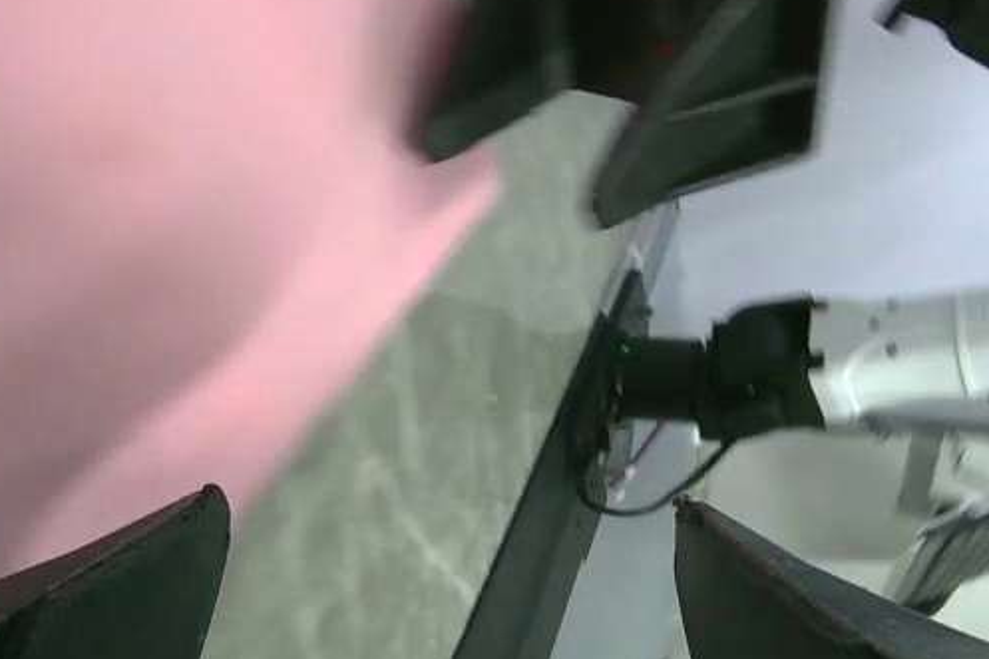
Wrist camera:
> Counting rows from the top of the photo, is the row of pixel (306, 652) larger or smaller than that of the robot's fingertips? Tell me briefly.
The row number is larger for pixel (306, 652).
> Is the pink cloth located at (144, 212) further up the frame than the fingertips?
Yes.
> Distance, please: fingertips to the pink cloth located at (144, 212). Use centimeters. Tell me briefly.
About 11.1 centimetres from the pink cloth.
